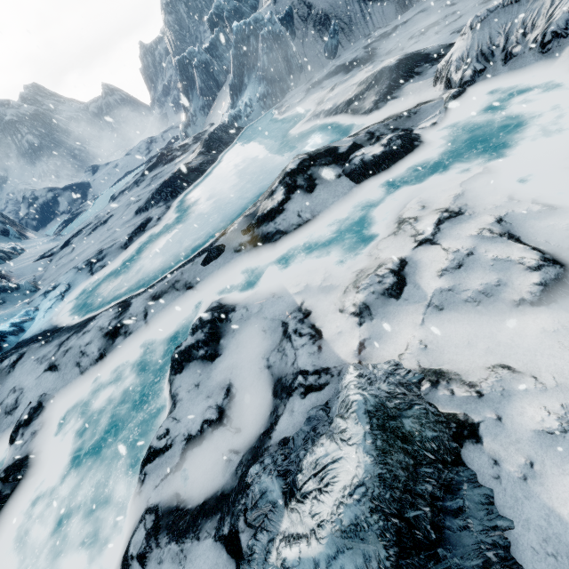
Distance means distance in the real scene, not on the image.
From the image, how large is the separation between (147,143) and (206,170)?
1844 inches

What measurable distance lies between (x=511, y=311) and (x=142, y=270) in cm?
1192

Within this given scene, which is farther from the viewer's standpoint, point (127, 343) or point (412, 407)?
point (127, 343)

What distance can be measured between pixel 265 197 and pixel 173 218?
7.61 m

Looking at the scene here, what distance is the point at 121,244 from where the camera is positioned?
14.7 m

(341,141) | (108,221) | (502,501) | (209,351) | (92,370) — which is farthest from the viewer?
(108,221)

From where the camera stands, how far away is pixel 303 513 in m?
2.19

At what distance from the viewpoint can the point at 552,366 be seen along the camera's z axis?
2814 mm

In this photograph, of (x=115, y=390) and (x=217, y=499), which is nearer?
(x=217, y=499)

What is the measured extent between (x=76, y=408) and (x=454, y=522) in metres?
7.86

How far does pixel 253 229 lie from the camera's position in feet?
26.0

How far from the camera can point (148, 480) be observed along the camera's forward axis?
4.16 m

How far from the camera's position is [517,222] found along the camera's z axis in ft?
13.7

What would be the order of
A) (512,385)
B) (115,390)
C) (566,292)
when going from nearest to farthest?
(512,385), (566,292), (115,390)

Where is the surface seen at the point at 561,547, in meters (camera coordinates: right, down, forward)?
(1.96, 1.86, 2.01)

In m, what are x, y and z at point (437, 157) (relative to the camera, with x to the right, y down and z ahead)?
(3.67, -3.04, 6.82)

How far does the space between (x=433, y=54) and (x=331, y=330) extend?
1226cm

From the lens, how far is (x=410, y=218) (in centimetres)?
520

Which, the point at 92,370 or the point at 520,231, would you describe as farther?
the point at 92,370

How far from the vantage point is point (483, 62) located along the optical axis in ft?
26.4

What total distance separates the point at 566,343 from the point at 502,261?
48.4 inches

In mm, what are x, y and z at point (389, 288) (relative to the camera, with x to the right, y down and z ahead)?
(1571, 60, 4242)

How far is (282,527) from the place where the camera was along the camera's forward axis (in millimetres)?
2236
